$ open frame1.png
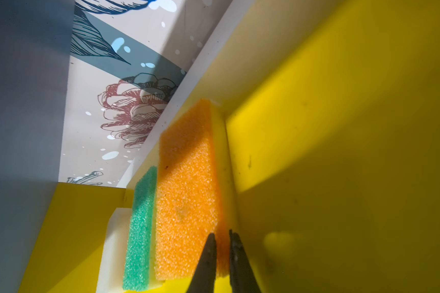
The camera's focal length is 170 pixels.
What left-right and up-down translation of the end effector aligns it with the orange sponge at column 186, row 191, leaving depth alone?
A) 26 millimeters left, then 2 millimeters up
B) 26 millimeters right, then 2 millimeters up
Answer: A)
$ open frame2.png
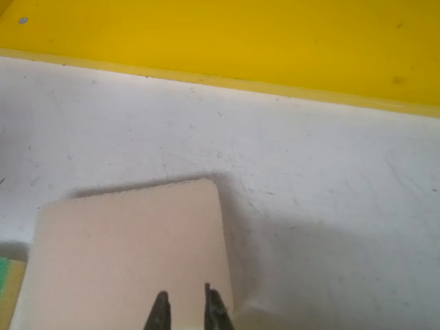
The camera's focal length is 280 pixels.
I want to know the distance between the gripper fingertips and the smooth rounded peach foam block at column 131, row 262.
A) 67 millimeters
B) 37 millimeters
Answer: A)
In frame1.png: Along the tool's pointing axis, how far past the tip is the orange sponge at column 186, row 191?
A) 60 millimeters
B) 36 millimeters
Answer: B)
